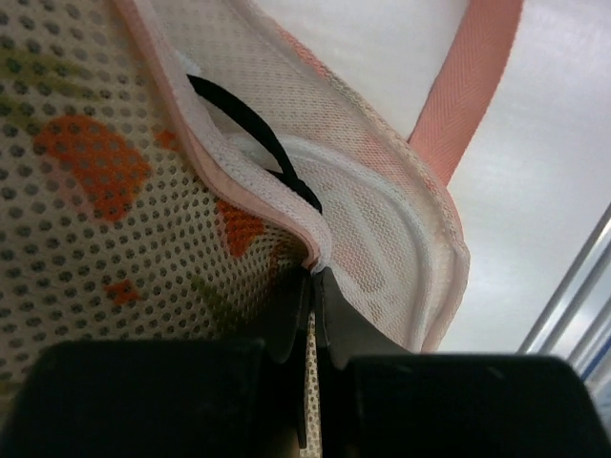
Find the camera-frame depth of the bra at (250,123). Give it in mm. 115 millimetres
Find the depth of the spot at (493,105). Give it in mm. 139 millimetres
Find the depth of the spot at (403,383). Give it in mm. 32 millimetres
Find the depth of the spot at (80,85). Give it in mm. 75 millimetres
